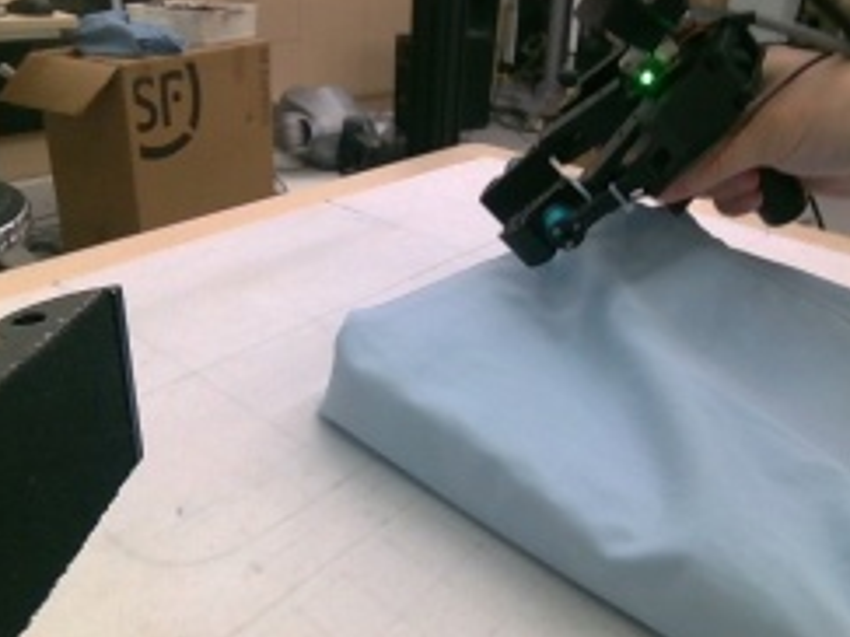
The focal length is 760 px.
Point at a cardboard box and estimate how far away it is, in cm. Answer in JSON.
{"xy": [159, 120], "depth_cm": 175.7}
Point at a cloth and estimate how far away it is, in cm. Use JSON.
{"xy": [617, 393], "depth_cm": 28.6}
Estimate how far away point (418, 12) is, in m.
1.443
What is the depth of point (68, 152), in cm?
178.7
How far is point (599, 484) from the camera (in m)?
0.241
